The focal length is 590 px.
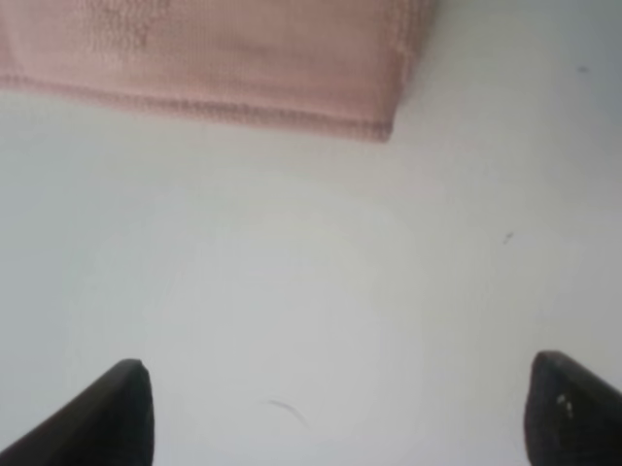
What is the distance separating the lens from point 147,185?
188 millimetres

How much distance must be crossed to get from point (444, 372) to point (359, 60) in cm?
10.4

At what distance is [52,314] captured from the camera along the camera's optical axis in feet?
0.73

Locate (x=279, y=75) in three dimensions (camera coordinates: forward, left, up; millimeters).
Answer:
(160, 8, 42)

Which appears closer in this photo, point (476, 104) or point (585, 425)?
point (585, 425)

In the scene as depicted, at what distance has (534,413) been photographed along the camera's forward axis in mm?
108

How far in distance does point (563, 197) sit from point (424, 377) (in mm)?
74

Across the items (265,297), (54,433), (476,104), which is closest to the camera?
(54,433)

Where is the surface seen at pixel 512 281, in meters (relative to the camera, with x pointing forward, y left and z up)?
(0.175, -0.059, -0.015)

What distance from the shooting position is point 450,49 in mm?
150

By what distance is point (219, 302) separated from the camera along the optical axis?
0.20 m

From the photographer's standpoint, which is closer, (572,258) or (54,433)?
(54,433)

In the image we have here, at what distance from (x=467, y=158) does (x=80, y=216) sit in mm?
127

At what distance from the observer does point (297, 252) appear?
18.6 cm

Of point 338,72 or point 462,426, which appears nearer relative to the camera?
point 338,72

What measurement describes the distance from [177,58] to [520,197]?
0.10 m

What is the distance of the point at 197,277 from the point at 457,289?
0.09m

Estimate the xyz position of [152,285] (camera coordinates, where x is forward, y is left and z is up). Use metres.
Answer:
(0.205, 0.055, -0.019)

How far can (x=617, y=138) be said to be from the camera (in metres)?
0.15

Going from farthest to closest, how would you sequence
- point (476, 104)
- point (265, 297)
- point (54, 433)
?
point (265, 297)
point (476, 104)
point (54, 433)

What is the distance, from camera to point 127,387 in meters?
0.10

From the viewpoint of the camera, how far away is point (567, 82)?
0.485ft

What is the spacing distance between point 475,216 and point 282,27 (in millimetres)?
74
